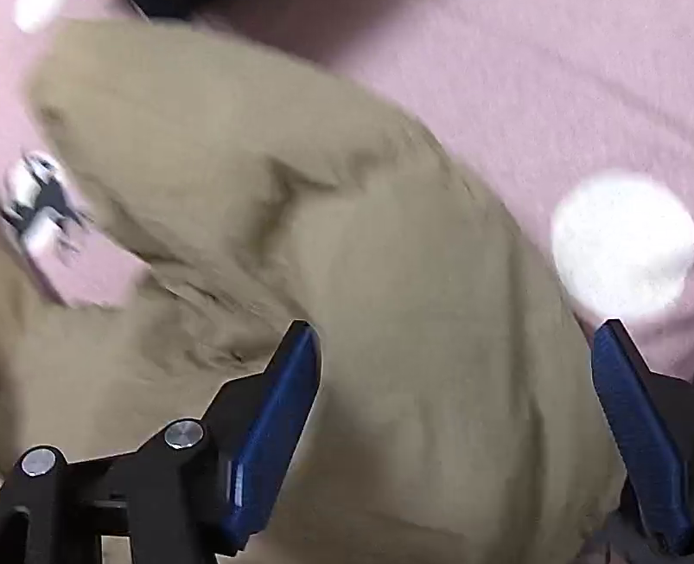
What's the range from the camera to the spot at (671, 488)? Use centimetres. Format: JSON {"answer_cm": 6.3}
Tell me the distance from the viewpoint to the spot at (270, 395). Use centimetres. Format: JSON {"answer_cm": 9.5}
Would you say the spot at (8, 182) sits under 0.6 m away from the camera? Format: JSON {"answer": true}
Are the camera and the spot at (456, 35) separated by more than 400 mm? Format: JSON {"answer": false}
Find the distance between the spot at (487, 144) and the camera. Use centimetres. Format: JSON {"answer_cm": 23.9}
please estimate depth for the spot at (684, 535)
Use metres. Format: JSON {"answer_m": 0.057}
